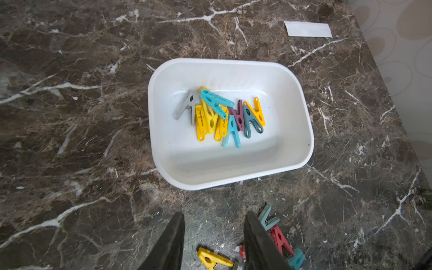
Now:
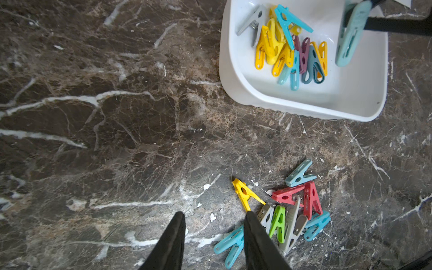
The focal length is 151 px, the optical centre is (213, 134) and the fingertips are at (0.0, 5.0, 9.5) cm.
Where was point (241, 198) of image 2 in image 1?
[207, 267]
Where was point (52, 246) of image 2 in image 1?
out of view
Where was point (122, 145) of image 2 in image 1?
[85, 254]
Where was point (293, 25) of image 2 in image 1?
[218, 103]
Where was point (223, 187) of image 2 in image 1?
[190, 260]
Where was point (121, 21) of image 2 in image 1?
[72, 146]
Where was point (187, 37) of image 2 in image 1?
[132, 137]
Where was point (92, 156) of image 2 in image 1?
out of view
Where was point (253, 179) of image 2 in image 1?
[218, 242]
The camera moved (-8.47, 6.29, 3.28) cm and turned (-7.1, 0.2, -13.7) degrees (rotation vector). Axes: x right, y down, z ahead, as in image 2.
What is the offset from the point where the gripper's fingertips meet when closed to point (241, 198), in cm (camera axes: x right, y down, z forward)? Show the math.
In image 1: (207, 267)
Lens distortion: small
Without the rotation = (207, 267) rotated by (7.1, -0.2, 13.7) degrees = (181, 232)
Parallax in x = 181 - 241 = -60 px
Pixels from centre = 181 - 213 = -32 px
Depth = (focal length * move right - pixels from centre * move ahead) / parallax = (151 * (-8.47) - (-32) * 3.28) / (-60) = (-1278.97 - (-104.96)) / (-60) = -1174.01 / (-60) = 19.6 cm
Right of the camera ≈ 3.6 cm
Down from the camera ≈ 7.8 cm
Offset = (right, down, depth) - fingertips = (3.6, 7.8, 19.6) - (0.0, 5.0, 9.5) = (3.6, 2.8, 10.1) cm
Between the fingers? no
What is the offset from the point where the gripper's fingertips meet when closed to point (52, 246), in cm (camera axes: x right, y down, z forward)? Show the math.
In image 1: out of view, so can't triangulate
Depth by eye ≈ 14.8 cm
Right of the camera ≈ -15.9 cm
Down from the camera ≈ 10.3 cm
Offset = (right, down, depth) - fingertips = (-15.9, 10.3, 14.8) - (0.0, 5.0, 9.5) = (-15.9, 5.3, 5.3) cm
Between the fingers? no
